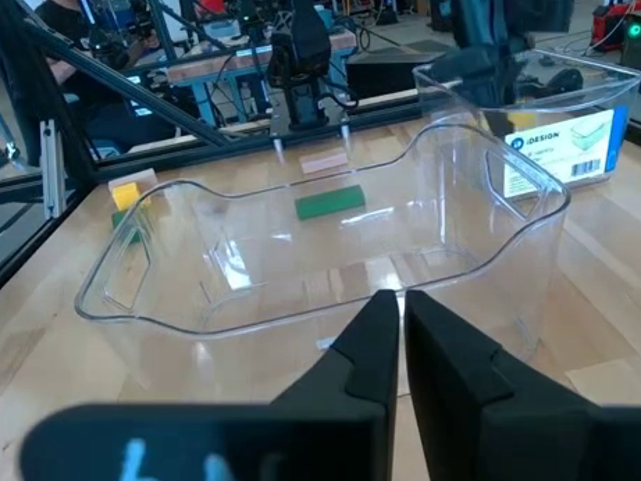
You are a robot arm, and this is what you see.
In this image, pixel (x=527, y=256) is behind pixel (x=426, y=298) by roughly 0.132 m.
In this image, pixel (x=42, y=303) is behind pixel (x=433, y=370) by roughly 0.371 m.
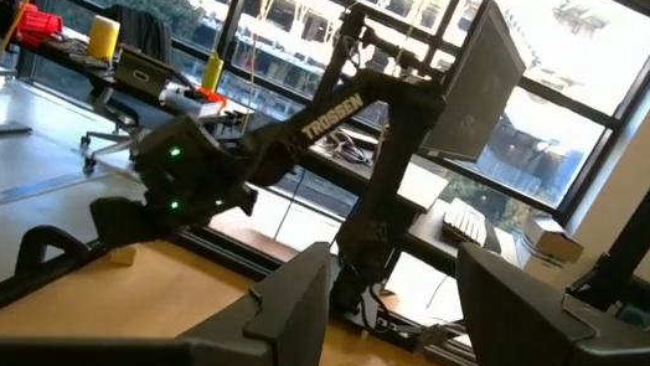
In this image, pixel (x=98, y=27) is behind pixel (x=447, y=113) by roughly 1.212 m.
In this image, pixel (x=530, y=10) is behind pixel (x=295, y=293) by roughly 2.990 m.
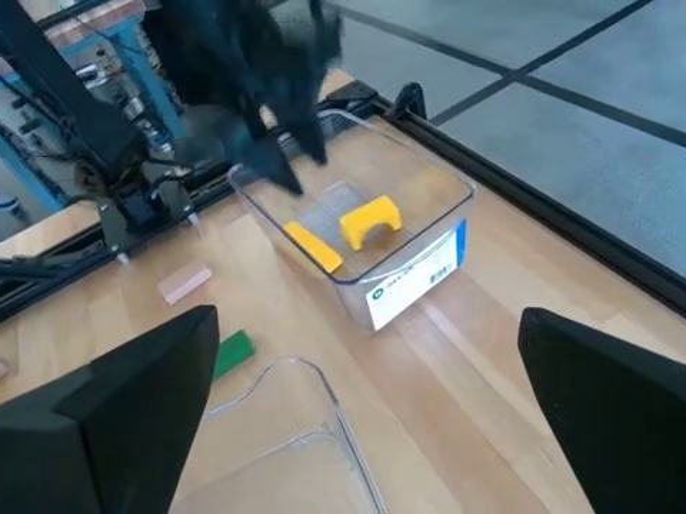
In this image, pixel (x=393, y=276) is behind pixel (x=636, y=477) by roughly 0.321 m.
